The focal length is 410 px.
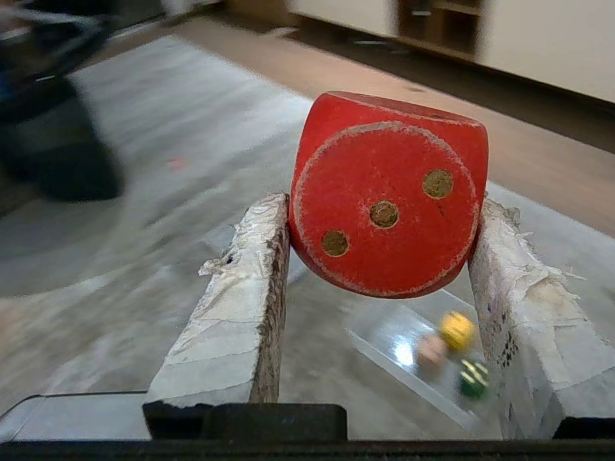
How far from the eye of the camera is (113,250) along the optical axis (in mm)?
1081

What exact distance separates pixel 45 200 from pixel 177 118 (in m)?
0.500

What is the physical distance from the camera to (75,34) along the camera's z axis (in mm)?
968

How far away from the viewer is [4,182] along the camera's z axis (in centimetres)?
137.6

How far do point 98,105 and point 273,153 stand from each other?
86.2 centimetres

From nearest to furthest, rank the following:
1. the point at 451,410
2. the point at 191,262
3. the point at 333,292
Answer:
the point at 451,410, the point at 333,292, the point at 191,262

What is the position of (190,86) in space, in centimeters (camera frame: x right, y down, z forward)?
(-46.9, -58.0, 169.4)

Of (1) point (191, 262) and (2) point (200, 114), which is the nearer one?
(1) point (191, 262)

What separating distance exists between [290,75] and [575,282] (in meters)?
1.275

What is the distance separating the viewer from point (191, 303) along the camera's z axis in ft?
3.020

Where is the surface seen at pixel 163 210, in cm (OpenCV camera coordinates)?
(-39.5, -5.5, 116.2)

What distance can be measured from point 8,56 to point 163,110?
65.1 centimetres

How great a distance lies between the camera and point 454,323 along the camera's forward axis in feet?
2.365

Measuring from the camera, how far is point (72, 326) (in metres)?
0.931

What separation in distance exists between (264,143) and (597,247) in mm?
955

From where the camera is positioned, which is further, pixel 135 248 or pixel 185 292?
pixel 135 248

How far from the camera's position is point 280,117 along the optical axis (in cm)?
142.3

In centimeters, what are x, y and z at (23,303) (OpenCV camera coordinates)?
(-65.8, 16.9, 100.3)

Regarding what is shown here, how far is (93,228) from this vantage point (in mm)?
1155

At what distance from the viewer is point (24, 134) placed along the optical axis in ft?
3.531

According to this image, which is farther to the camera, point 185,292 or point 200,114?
point 200,114

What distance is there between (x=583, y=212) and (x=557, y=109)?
0.457 meters

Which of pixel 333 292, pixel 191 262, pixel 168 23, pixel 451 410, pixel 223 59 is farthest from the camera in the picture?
pixel 168 23
